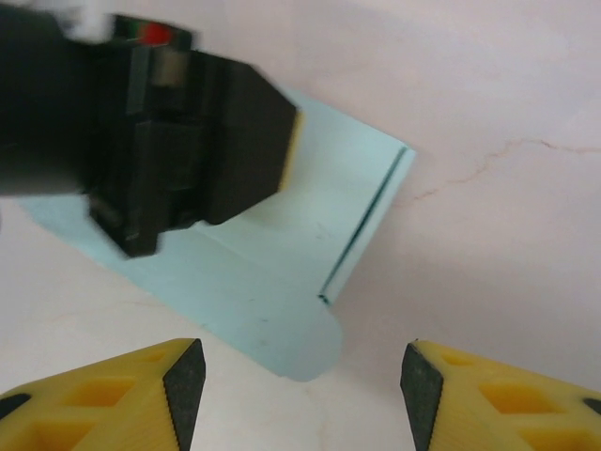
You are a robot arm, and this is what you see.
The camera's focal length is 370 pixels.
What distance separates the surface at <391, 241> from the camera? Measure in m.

0.229 metres.

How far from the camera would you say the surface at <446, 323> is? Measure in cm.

21.1 centimetres.

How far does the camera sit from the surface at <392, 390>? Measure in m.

0.197 metres.

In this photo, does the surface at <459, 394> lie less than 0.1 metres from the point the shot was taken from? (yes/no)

Yes.

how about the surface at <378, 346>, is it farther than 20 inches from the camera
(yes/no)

No.

